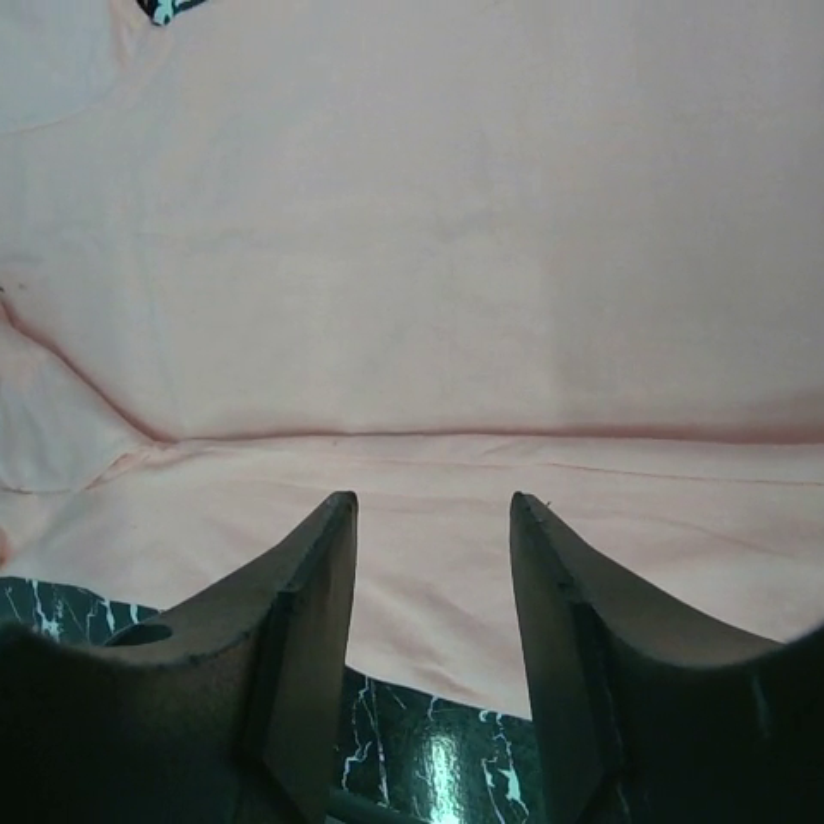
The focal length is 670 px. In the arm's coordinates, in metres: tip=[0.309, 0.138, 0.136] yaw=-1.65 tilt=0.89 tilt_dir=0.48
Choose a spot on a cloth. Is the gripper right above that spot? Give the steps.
Cloth: pixel (435, 258)
Spot straight below the gripper: (618, 429)
Error right in the picture ≈ -0.078 m
Error up in the picture ≈ 0.066 m
Picture right, in the arm's axes = (cos(yaw), sin(yaw)) = (cos(-1.65), sin(-1.65)) = (-0.079, -0.997)
Picture up, in the arm's axes = (-sin(yaw), cos(yaw)) = (0.997, -0.079)
Move = error right × picture right + error up × picture up = -0.078 × (-0.079, -0.997) + 0.066 × (0.997, -0.079) = (0.072, 0.073) m
Goal = tip + move = (0.309, 0.138) + (0.072, 0.073) = (0.381, 0.211) m
Length of the move = √(0.072² + 0.073²) = 0.103 m
Lined up (within 0.02 m)? 0.103 ≥ 0.02, so no
